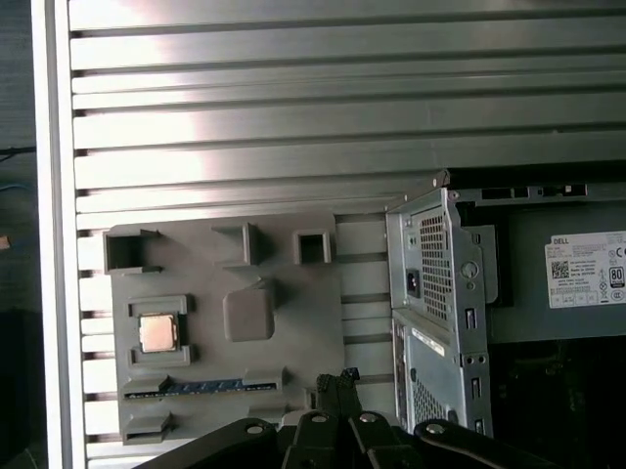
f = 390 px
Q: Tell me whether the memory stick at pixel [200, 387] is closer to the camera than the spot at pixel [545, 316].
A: No.
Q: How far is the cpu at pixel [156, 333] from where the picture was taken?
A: I'd estimate 35.7 cm.
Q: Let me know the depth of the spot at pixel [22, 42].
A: Around 126.0 cm.
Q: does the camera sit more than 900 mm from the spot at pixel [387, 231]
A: No.
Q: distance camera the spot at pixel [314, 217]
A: It's about 37.9 cm away.
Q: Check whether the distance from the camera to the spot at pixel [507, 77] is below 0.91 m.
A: Yes.
